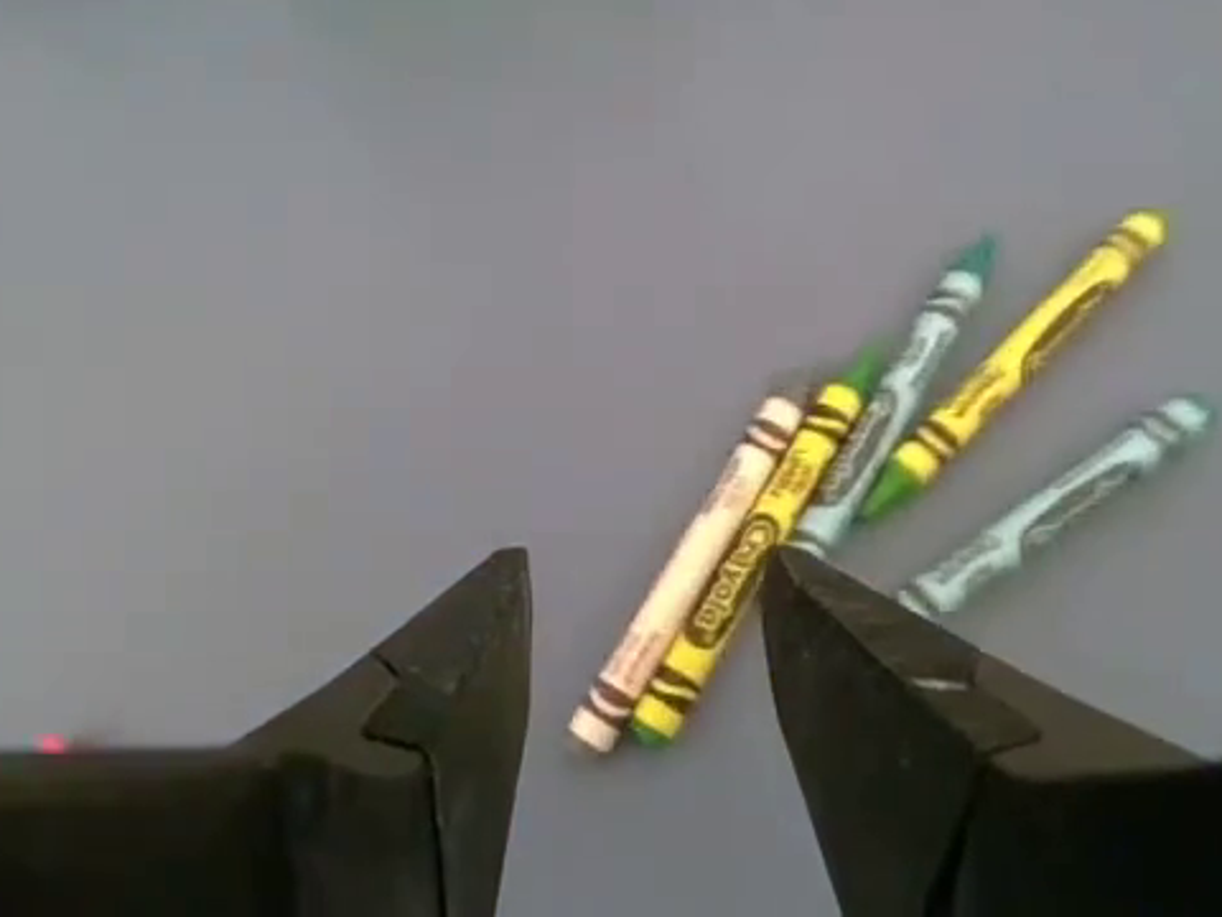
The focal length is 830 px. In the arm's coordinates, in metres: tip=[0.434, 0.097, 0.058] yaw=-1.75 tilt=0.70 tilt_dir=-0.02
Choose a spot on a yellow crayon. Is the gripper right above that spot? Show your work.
Yellow crayon: pixel (678, 683)
Where the gripper would land: (661, 639)
Offset right in the picture ~ 0.003 m
Offset up in the picture ~ -0.009 m
Picture right, in the arm's axes = (cos(yaw), sin(yaw)) = (cos(-1.75), sin(-1.75)) = (-0.178, -0.984)
Picture up, in the arm's axes = (-sin(yaw), cos(yaw)) = (0.984, -0.178)
Move = offset right * picture right + offset up * picture up = 0.003 * (-0.178, -0.984) + (-0.009) * (0.984, -0.178) = (-0.009, -0.001) m
Target = tip + move = (0.434, 0.097) + (-0.009, -0.001) = (0.425, 0.096) m
Distance to move = sqrt((-0.009)**2 + (-0.001)**2) = 0.009 m
Lined up (within 0.02 m)? 0.009 < 0.02, so yes
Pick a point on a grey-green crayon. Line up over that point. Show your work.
Grey-green crayon: pixel (1174, 424)
Where the gripper would land: (661, 639)
Offset right in the picture ~ 0.102 m
Offset up in the picture ~ 0.041 m
Picture right, in the arm's axes = (cos(yaw), sin(yaw)) = (cos(-1.75), sin(-1.75)) = (-0.178, -0.984)
Picture up, in the arm's axes = (-sin(yaw), cos(yaw)) = (0.984, -0.178)
Move = offset right * picture right + offset up * picture up = 0.102 * (-0.178, -0.984) + 0.041 * (0.984, -0.178) = (0.022, -0.108) m
Target = tip + move = (0.434, 0.097) + (0.022, -0.108) = (0.456, -0.011) m
Distance to move = sqrt(0.022**2 + (-0.108)**2) = 0.110 m
Lined up before moving (within 0.02 m)? 0.110 >= 0.02, so no
